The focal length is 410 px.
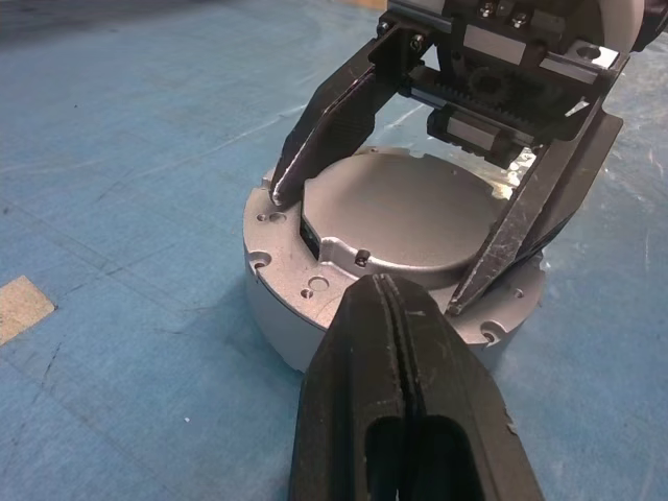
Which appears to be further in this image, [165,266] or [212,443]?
[165,266]

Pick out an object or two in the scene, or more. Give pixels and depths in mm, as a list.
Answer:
- motor housing (283, 303): 103 mm
- lid (407, 214): 119 mm

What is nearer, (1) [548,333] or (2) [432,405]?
(2) [432,405]

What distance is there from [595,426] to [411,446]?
0.312 ft

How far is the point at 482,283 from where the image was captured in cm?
9.9

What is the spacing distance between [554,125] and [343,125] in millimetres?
63

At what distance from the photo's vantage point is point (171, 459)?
0.349 feet

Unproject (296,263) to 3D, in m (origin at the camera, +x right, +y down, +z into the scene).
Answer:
(-0.010, 0.003, 0.110)

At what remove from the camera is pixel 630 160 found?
264mm

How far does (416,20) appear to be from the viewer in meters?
0.129

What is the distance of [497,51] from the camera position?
119 mm

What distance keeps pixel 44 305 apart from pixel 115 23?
16.08 inches

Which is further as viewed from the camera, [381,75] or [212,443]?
[381,75]

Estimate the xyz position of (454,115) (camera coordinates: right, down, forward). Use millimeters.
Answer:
(42, -49, 146)

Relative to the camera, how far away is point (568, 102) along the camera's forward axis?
0.123m

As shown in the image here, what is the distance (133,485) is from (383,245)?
87 mm

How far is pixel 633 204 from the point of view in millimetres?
223

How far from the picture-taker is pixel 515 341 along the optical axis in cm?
14.7
